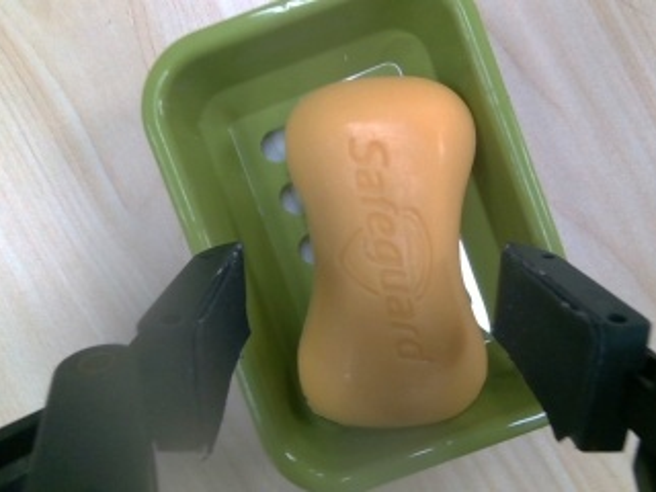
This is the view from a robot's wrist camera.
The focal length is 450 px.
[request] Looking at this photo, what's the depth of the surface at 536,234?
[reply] That's 116 mm.
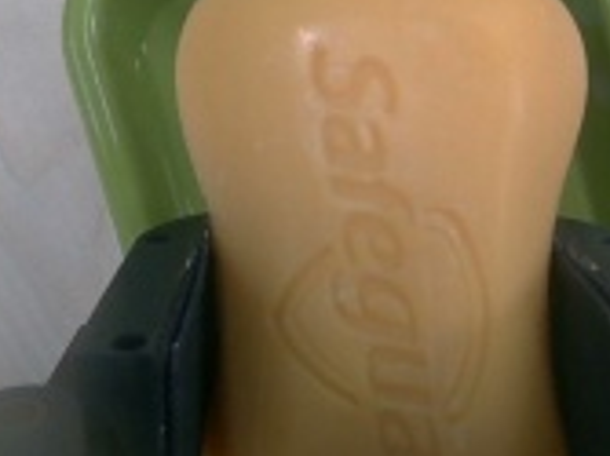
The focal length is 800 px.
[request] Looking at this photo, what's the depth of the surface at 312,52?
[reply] That's 77 mm.
